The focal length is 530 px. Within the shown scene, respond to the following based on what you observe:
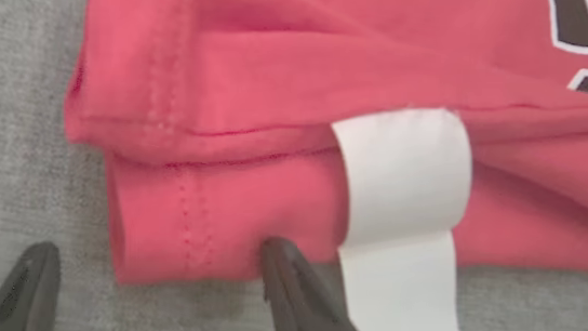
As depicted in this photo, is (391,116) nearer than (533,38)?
Yes

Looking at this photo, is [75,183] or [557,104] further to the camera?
[557,104]

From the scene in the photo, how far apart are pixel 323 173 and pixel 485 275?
0.203 feet

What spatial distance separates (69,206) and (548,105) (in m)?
0.114

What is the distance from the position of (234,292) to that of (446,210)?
0.157ft

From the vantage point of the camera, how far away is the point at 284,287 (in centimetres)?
9.2

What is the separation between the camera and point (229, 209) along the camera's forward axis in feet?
0.338

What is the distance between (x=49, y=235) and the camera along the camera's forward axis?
0.093 m

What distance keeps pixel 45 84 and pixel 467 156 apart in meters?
0.087

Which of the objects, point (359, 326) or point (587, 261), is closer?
point (359, 326)

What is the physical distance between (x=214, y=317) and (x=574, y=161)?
0.097 meters

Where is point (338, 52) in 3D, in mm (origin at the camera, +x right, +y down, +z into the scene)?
(9, -24, 121)

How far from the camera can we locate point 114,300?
97 mm

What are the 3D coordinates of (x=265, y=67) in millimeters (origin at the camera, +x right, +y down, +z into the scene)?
(-6, -20, 112)

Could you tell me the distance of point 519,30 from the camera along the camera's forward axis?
0.177m

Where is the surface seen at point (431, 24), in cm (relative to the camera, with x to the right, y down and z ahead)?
(3.6, -3.8, 15.9)

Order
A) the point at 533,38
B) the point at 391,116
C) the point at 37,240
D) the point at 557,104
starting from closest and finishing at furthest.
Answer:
the point at 37,240
the point at 391,116
the point at 557,104
the point at 533,38

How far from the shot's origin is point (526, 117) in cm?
13.7

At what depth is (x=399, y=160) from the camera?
0.374ft

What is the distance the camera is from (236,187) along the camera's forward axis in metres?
0.105

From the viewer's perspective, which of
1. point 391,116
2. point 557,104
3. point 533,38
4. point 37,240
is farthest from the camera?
point 533,38

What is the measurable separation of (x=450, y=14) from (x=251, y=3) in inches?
2.85

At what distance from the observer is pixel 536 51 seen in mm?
179
